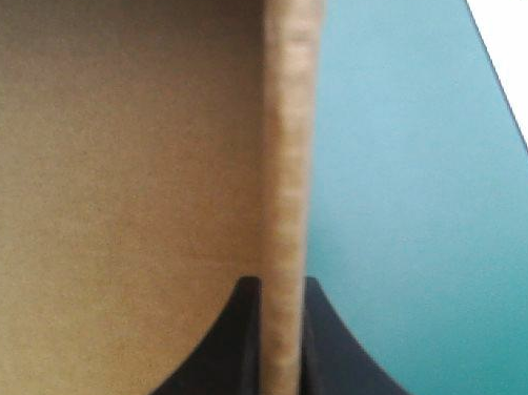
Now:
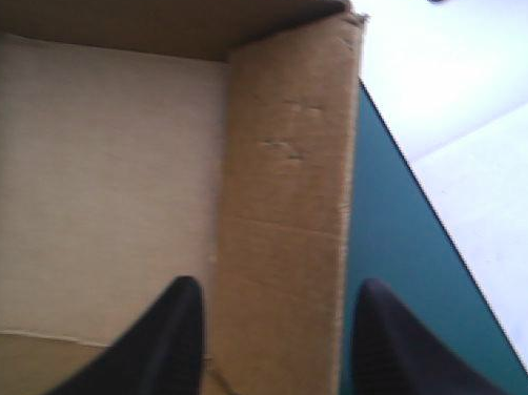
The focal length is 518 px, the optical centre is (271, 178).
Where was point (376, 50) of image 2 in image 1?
hidden
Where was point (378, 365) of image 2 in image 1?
on the gripper
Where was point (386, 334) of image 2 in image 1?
on the gripper
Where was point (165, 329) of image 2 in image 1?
on the gripper
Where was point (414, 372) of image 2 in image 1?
on the gripper
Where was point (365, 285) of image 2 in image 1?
on the gripper
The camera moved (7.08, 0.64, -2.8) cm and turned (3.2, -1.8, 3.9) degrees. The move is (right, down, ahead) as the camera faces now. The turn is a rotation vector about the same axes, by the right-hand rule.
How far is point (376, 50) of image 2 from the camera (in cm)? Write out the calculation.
In image 1: hidden, so can't triangulate
Estimated depth ≈ 42.5 cm
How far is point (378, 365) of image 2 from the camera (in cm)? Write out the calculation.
In image 1: it moves with the camera, so can't triangulate
Estimated depth ≈ 9.6 cm
